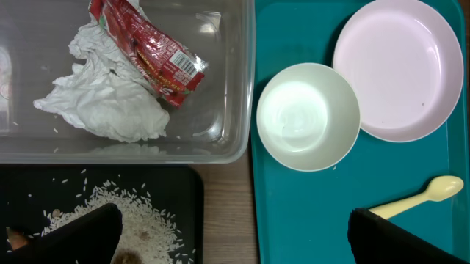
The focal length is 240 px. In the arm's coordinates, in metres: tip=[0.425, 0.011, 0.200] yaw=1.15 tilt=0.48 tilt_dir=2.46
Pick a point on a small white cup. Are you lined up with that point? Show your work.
Small white cup: at (307, 114)
Spot straight below the gripper: (212, 161)
Gap right in the image ≈ 0.119 m
Gap up in the image ≈ 0.061 m
Image right, in the arm's axes = (cos(yaw), sin(yaw)) = (cos(1.15), sin(1.15)) = (0.408, 0.913)
Image up, in the arm's axes = (-sin(yaw), cos(yaw)) = (-0.913, 0.408)
Move = gap right * image right + gap up * image up = 0.119 * (0.408, 0.913) + 0.061 * (-0.913, 0.408) = (-0.007, 0.134) m
New position = tip + move = (0.425, 0.011) + (-0.007, 0.134) = (0.418, 0.145) m
Distance to move = sqrt((-0.007)^2 + 0.134^2) = 0.134 m
Lined up (within 0.02 m)? 0.134 >= 0.02, so no
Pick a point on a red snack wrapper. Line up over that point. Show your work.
Red snack wrapper: at (172, 68)
Spot straight below the gripper: (212, 161)
Gap right in the image ≈ -0.046 m
Gap up in the image ≈ 0.106 m
Image right, in the arm's axes = (cos(yaw), sin(yaw)) = (cos(1.15), sin(1.15)) = (0.408, 0.913)
Image up, in the arm's axes = (-sin(yaw), cos(yaw)) = (-0.913, 0.408)
Move = gap right * image right + gap up * image up = -0.046 * (0.408, 0.913) + 0.106 * (-0.913, 0.408) = (-0.116, 0.001) m
New position = tip + move = (0.425, 0.011) + (-0.116, 0.001) = (0.309, 0.012) m
Distance to move = sqrt((-0.116)^2 + 0.001^2) = 0.116 m
Lined up already (within 0.02 m)? 0.116 >= 0.02, so no
